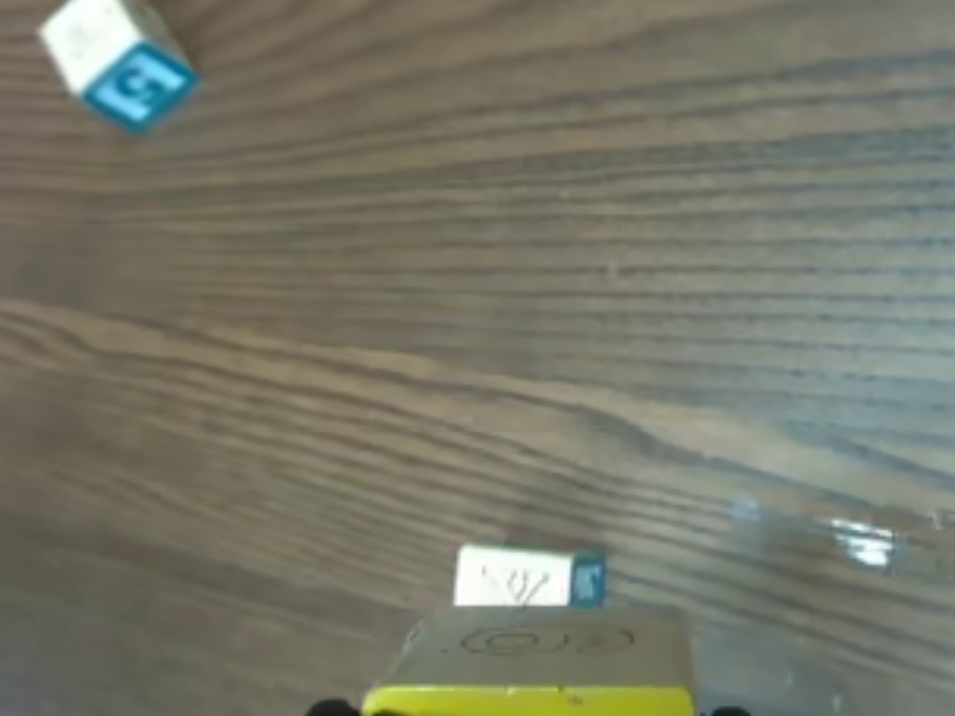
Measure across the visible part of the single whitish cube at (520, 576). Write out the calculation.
Actual size ~ 3.9 cm
Edges: (456, 573), (604, 582)
Size in the image = sqrt((604 - 456)**2 + (582 - 573)**2) = 148 px
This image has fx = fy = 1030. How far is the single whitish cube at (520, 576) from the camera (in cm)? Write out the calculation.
Depth = focal length * actual size / size in the image = 1030 * 3.9 / 148 = 27.1 cm
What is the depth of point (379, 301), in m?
0.315
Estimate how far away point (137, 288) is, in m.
0.344
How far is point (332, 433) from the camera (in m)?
0.314
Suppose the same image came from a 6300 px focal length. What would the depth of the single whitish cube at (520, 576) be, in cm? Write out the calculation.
Depth = focal length * actual size / size in the image = 6300 * 3.9 / 148 = 166.0 cm
